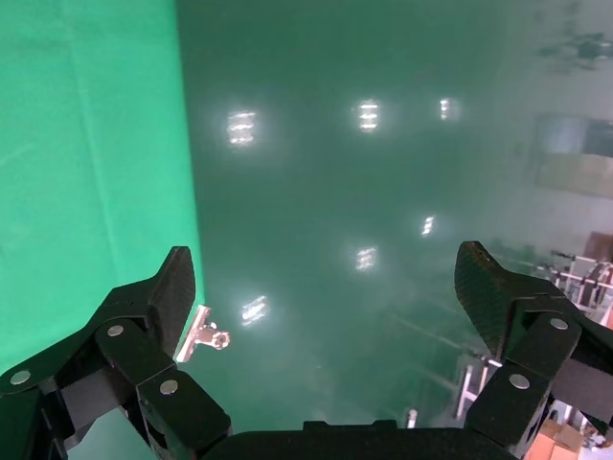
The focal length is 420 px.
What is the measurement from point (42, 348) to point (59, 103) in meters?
0.232

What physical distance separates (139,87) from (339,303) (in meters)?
0.493

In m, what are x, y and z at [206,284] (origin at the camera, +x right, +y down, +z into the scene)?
(-0.126, 0.068, 0.522)

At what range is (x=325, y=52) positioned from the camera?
22.77 inches

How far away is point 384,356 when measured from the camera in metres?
0.935

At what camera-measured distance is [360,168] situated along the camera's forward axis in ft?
2.299

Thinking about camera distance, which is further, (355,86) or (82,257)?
(355,86)

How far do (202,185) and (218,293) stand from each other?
0.480 ft

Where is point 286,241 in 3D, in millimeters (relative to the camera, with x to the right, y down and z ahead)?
(-29, 18, 612)

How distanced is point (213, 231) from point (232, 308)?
4.63 inches

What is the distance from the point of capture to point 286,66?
53.5cm

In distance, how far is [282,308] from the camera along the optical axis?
639 mm

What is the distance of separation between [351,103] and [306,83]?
105 millimetres

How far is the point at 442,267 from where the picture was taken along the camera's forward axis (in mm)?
1049

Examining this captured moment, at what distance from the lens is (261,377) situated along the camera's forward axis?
2.108ft

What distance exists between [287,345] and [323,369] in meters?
0.130

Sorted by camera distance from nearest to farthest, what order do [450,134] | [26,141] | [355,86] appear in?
[26,141]
[355,86]
[450,134]

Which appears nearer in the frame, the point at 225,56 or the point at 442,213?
the point at 225,56

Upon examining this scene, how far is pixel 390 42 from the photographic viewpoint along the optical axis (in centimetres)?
68.1

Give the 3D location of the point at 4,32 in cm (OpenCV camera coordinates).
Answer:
(-23.7, -15.5, 32.1)

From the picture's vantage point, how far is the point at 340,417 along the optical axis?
2.801ft

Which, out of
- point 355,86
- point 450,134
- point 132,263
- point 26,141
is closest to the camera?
point 26,141

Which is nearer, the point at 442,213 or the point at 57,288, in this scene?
the point at 57,288
